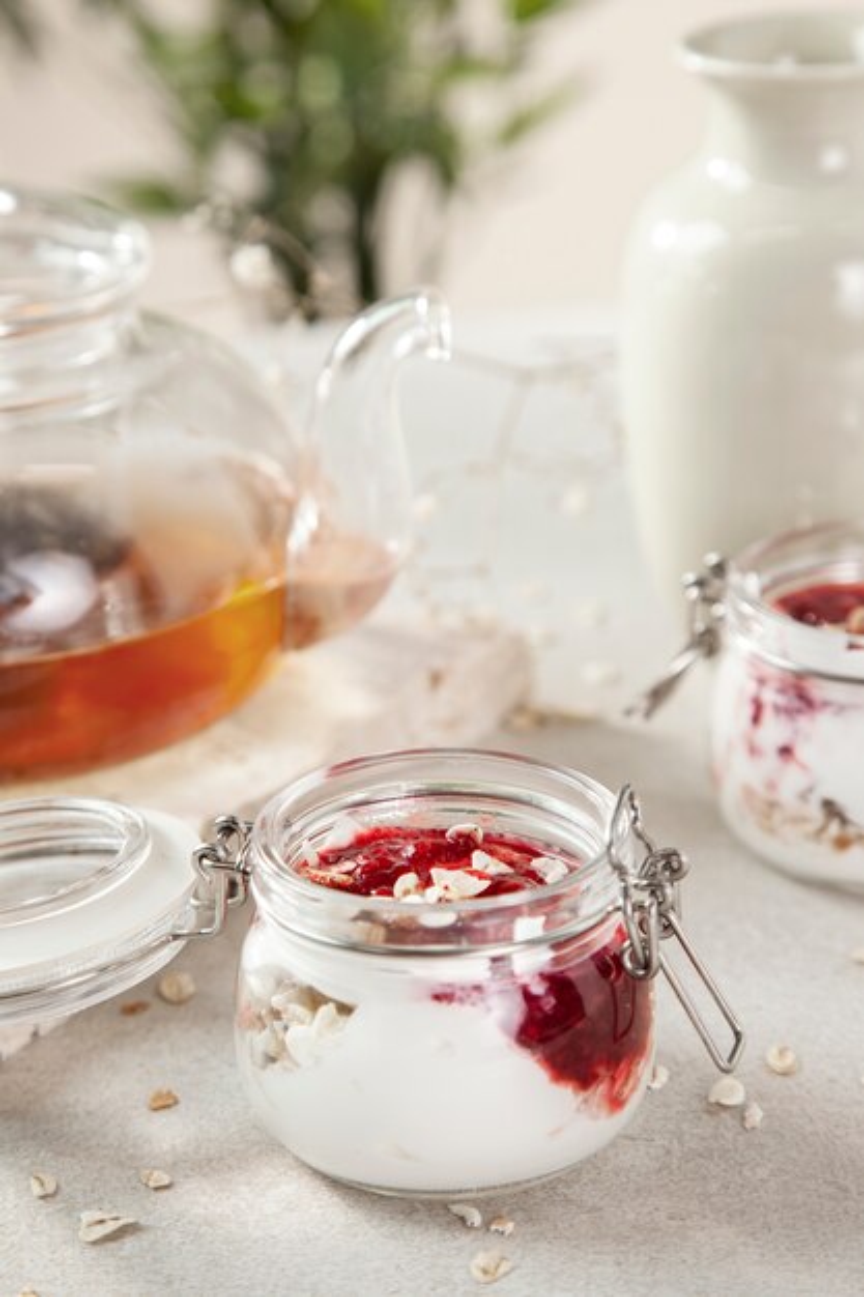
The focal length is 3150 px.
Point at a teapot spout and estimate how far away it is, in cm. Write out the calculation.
Position in the image: (357, 467)
Edges: (311, 641), (398, 297)
Size in pixels = √((398 - 311)² + (641 - 297)²) = 355 px
Real size ≈ 9.6 cm
Depth = focal length × real size / size in pixels = 3150 × 9.6 / 355 = 85.2 cm
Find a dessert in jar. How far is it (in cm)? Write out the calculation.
Position in the image: (440, 972)
Edges: (423, 753), (461, 1192)
Size in pixels = √((461 - 423)² + (1192 - 753)²) = 441 px
Real size ≈ 9.1 cm
Depth = focal length × real size / size in pixels = 3150 × 9.1 / 441 = 65.0 cm
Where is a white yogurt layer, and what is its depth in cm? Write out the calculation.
Position in the image: (417, 1084)
Edges: (239, 1039), (616, 1134)
Size in pixels = √((616 - 239)² + (1134 - 1039)²) = 389 px
Real size ≈ 7.9 cm
Depth = focal length × real size / size in pixels = 3150 × 7.9 / 389 = 64.0 cm
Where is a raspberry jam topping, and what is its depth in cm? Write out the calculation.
Position in the image: (548, 1003)
Edges: (357, 829), (643, 1070)
Size in pixels = √((643 - 357)² + (1070 - 829)²) = 374 px
Real size ≈ 7.8 cm
Depth = focal length × real size / size in pixels = 3150 × 7.8 / 374 = 65.7 cm
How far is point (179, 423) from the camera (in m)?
0.846
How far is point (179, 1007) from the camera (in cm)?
75.8
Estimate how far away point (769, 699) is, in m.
0.780
